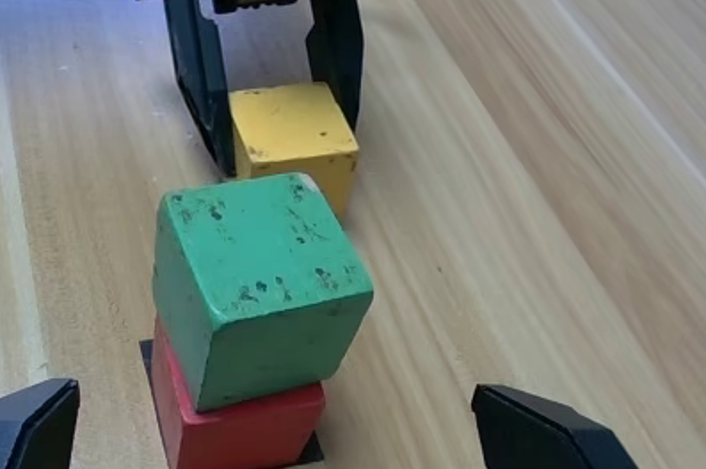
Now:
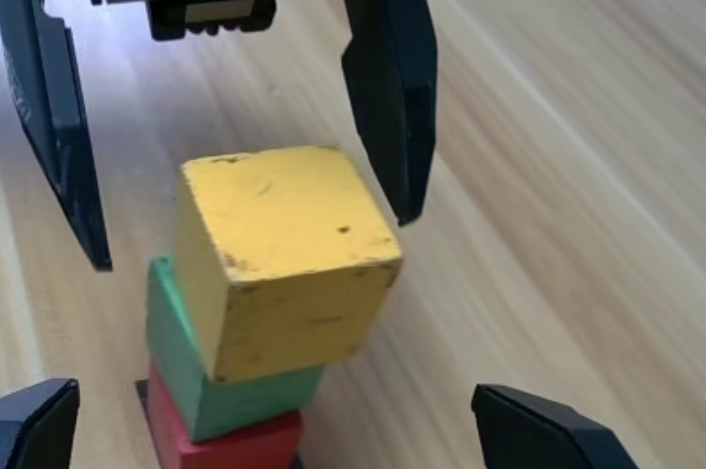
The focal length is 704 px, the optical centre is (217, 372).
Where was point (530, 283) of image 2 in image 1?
[583, 262]
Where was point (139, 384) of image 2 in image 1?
[143, 344]
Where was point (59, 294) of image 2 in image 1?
[63, 239]
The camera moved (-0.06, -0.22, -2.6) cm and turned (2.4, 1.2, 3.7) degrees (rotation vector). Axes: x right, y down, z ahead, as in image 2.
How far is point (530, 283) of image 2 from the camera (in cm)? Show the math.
In image 1: (583, 262)
Lens distortion: small
With the camera's turn undone = (583, 262) rotated by (-2.4, -1.2, -3.7) degrees = (556, 271)
Disparity in x = 556 − 530 = 26 px
Pixels from centre = 556 − 217 = 339 px
Depth = (focal length × move right − pixels from centre × move ahead) ÷ disparity = (704 × (-0.06) − 339 × (-2.6)) ÷ 26 = (-42.24 − (-881.4)) ÷ 26 = 839.16 ÷ 26 = 32.3 cm
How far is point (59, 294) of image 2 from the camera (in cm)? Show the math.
In image 1: (63, 239)
Lens distortion: small
With the camera's turn undone = (63, 239) rotated by (-2.4, -1.2, -3.7) degrees = (41, 279)
Disparity in x = 41 − 59 = -18 px
Pixels from centre = 41 − 217 = -176 px
Depth = (focal length × move right − pixels from centre × move ahead) ÷ disparity = (704 × (-0.06) − (-176) × (-2.6)) ÷ (-18) = (-42.24 − 457.6) ÷ (-18) = -499.84 ÷ (-18) = 27.8 cm
